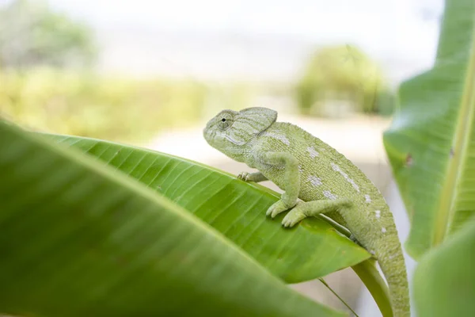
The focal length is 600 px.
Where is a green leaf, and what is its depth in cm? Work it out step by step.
Position in the image: (233, 211)
Endpoints: (52, 135), (354, 264)
Apparent span = √((354 - 52)² + (264 - 135)²) = 328 px
Physical span ≈ 15.0 cm
Depth = focal length · physical span / apparent span = 600 · 15.0 / 328 = 27.4 cm
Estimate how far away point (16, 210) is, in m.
0.185
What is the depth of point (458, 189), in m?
0.338
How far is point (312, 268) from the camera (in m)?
0.249
